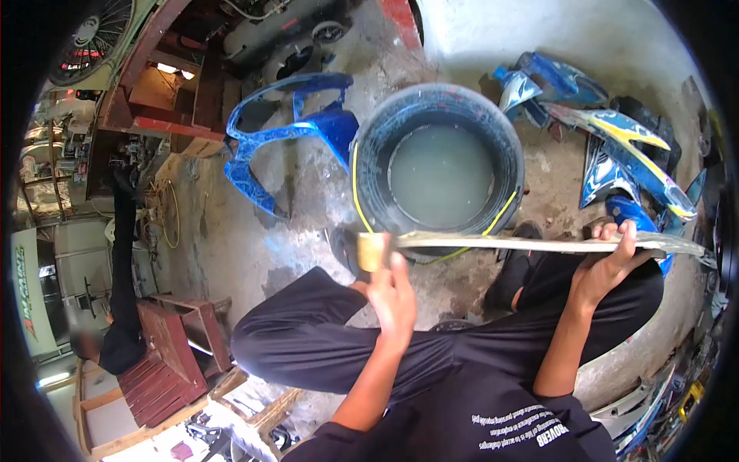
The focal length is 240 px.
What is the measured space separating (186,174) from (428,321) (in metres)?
1.595

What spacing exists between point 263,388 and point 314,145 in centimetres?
133.4

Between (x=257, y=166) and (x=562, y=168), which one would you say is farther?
(x=257, y=166)

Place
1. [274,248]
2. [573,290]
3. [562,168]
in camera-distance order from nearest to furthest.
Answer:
[573,290] < [562,168] < [274,248]

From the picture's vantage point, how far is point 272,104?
2.658 ft

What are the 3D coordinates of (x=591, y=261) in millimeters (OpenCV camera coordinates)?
(278, 29, 205)

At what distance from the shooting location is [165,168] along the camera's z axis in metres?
1.250

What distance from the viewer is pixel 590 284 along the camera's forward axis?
18.5 centimetres

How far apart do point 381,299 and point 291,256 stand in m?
0.638

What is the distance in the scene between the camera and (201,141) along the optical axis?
26.71 inches

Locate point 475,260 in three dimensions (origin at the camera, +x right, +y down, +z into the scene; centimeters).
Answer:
(29.3, 6.2, 63.9)

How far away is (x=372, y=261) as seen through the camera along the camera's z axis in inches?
15.24

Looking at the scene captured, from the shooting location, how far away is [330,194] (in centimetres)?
77.7

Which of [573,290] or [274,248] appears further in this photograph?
[274,248]

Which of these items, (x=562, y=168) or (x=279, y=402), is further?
(x=279, y=402)

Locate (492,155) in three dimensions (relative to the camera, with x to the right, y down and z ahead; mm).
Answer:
(270, -189, 467)

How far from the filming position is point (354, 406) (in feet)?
1.014

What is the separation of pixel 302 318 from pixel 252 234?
0.672 m

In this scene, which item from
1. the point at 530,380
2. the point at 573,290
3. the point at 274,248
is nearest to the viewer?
the point at 573,290

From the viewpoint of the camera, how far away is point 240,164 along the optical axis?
579 millimetres

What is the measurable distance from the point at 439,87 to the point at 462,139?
0.175 meters

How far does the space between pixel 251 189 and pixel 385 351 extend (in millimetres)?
613

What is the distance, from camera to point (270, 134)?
48.7 centimetres
